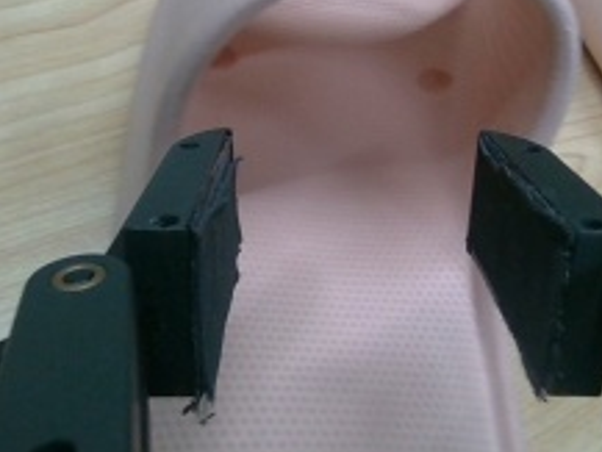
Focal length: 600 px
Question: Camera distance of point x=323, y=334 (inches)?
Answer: 6.2in

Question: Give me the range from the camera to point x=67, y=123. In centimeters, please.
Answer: 17.3cm

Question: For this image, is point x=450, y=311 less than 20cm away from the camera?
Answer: yes

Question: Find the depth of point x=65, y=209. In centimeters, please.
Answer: 16.1cm

